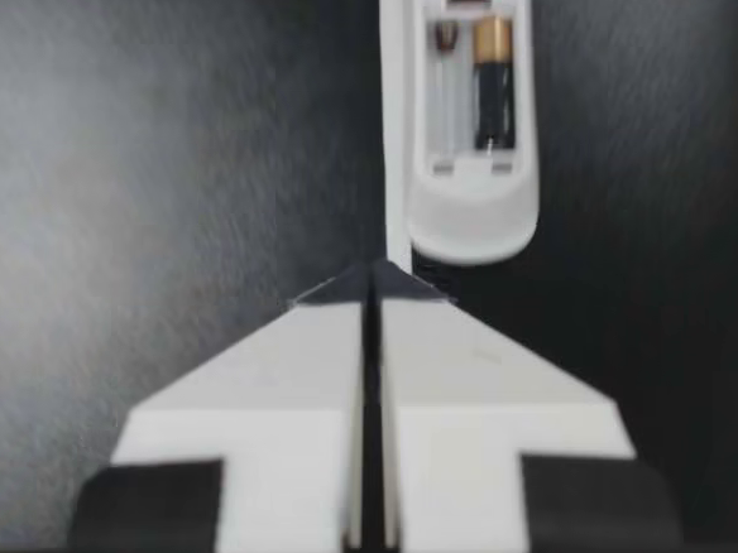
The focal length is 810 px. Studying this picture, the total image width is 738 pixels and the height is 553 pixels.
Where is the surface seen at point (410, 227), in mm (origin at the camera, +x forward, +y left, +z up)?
(288, -15, 17)

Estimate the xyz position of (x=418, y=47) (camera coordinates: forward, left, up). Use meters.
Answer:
(0.278, -0.017, 0.079)

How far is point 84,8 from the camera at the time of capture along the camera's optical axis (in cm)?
31.1

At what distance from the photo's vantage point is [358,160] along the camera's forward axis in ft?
0.98

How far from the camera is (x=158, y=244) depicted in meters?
0.30

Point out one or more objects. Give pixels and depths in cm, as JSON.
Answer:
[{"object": "seated battery", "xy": [493, 85], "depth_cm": 27.8}, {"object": "remote", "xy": [468, 224], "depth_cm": 27.9}]

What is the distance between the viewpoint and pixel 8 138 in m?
0.31

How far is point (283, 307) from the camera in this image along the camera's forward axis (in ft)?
0.96

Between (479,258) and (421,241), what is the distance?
2.1cm

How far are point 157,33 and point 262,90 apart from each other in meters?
0.05

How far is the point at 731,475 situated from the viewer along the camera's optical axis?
0.928ft

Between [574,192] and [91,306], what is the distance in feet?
0.60

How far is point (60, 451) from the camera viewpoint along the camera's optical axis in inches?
11.48

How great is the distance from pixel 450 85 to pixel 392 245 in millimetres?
61

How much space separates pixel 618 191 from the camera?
0.966ft
